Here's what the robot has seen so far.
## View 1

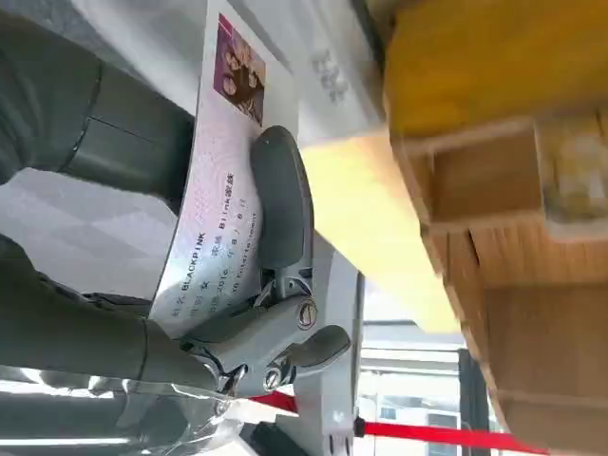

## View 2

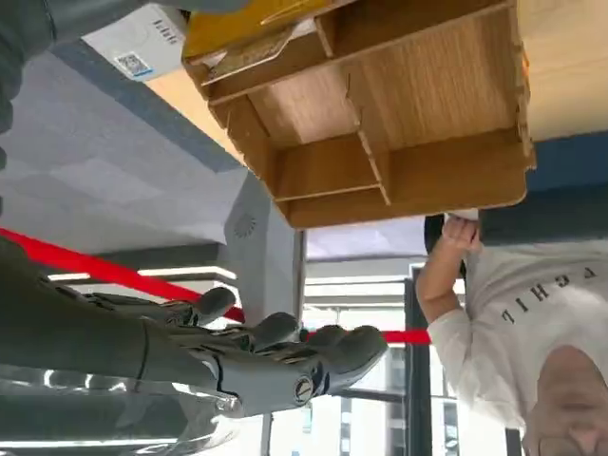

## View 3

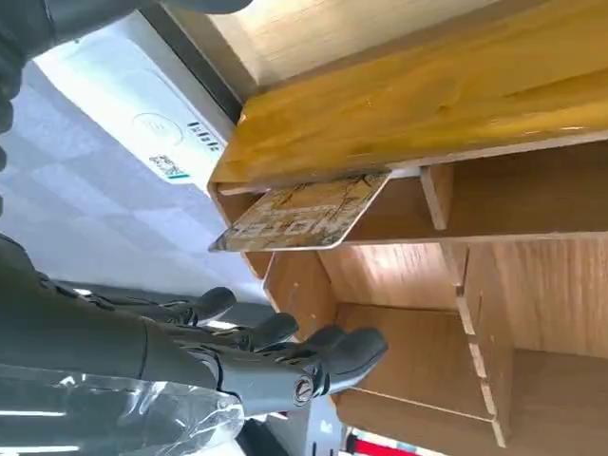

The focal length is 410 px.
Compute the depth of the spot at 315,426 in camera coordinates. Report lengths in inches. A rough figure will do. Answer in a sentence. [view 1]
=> I'd estimate 44 inches.
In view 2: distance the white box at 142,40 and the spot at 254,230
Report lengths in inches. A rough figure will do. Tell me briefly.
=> Close to 45 inches.
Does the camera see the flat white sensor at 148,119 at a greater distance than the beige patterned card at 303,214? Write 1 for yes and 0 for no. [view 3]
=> 1
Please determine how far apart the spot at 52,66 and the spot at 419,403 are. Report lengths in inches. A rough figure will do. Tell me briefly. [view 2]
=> Straight line: 125 inches.
